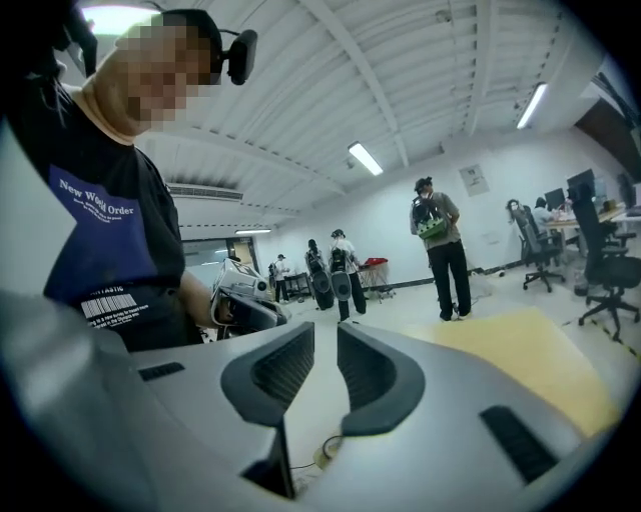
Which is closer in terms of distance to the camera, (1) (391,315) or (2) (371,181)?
(1) (391,315)

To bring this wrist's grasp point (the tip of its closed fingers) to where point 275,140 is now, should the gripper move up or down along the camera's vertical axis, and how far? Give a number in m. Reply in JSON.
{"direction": "up", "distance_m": 1.600}

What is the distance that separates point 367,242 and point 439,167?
92.36 inches

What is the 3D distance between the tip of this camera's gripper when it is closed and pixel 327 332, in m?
2.429

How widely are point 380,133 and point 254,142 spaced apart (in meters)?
1.942

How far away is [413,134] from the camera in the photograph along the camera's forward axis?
81.19 inches

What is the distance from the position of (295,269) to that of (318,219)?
1917 mm

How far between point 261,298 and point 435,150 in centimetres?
399.0

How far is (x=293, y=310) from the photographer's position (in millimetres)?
3748

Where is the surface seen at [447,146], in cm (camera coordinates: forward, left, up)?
(223.9, -258.9, 216.7)

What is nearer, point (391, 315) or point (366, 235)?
point (391, 315)

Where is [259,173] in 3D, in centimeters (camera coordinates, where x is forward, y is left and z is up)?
(247.1, 114.5, 140.3)

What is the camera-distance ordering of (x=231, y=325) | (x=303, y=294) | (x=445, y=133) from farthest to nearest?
(x=303, y=294), (x=445, y=133), (x=231, y=325)

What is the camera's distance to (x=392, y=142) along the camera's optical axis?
227.5 cm

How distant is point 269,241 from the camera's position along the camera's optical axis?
17.991ft

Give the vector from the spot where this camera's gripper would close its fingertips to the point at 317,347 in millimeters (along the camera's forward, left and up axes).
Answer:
(1710, 57, -1248)

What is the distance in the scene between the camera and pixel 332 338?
198.0 cm

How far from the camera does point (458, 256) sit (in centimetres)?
121.5

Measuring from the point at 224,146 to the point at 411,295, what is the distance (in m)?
3.809

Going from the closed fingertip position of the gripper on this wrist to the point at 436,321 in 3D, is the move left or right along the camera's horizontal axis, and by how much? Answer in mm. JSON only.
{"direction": "right", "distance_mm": 1405}

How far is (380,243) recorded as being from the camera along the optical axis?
3469 millimetres

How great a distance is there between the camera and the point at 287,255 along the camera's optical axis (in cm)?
529.2

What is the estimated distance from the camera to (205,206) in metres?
2.906

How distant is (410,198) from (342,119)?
85.99 inches

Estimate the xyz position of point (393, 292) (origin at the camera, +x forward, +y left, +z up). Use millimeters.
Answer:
(3031, -1515, -912)

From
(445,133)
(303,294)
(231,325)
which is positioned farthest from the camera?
(303,294)
